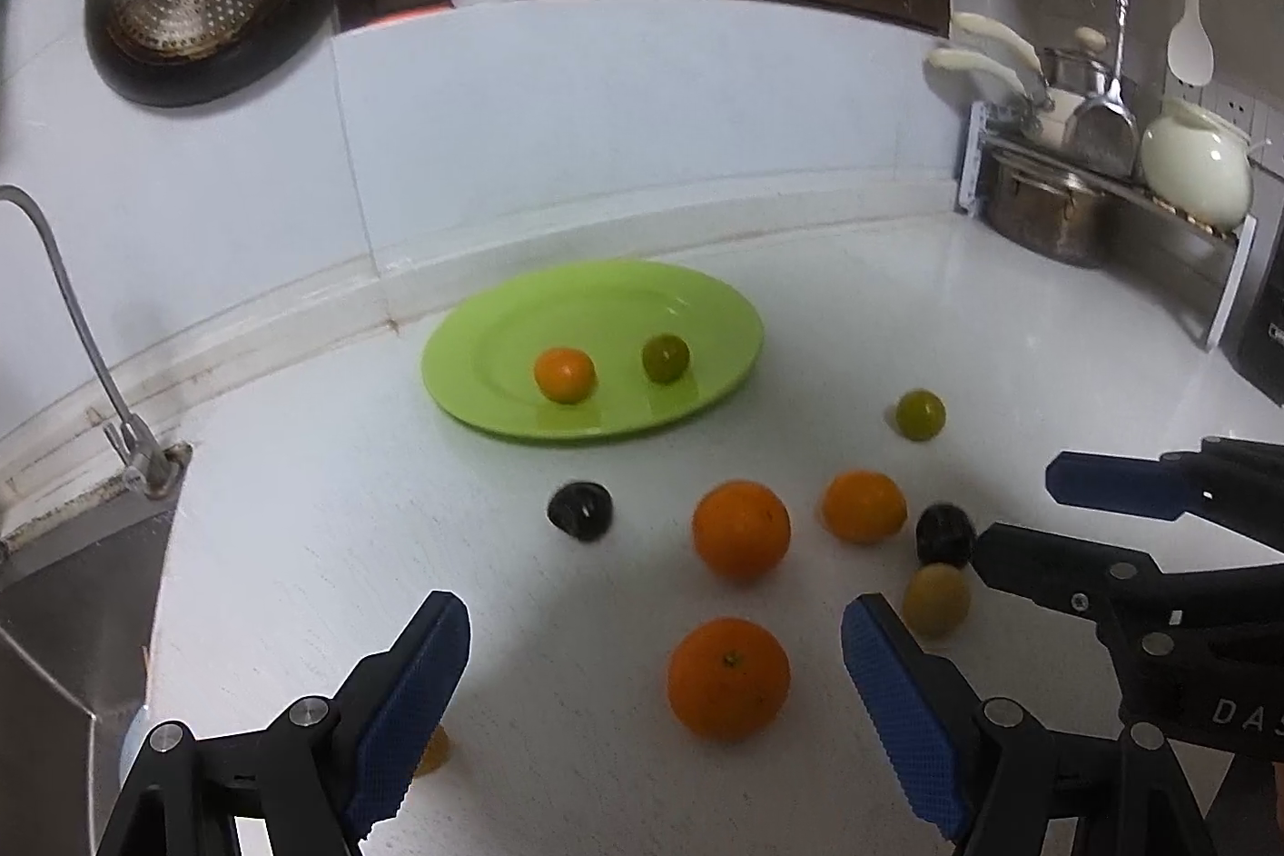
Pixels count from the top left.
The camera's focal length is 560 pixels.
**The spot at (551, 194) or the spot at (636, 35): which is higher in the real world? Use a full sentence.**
Of the spot at (551, 194) and the spot at (636, 35), the spot at (636, 35) is higher.

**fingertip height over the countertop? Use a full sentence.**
The tool tip's height over the countertop is 77 mm.

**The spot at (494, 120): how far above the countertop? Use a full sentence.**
The spot at (494, 120) is 146 mm above the countertop.

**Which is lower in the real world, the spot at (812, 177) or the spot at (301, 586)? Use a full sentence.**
The one that's lower is the spot at (301, 586).

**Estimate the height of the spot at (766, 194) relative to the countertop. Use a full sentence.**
Relative to the countertop, the height of the spot at (766, 194) is 44 mm.

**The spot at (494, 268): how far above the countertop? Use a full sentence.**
Relative to the countertop, the height of the spot at (494, 268) is 24 mm.

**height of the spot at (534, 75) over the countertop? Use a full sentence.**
Measured up from the countertop, the spot at (534, 75) is at 178 mm.

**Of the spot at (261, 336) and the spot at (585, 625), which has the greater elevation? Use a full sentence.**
The one that's higher is the spot at (261, 336).

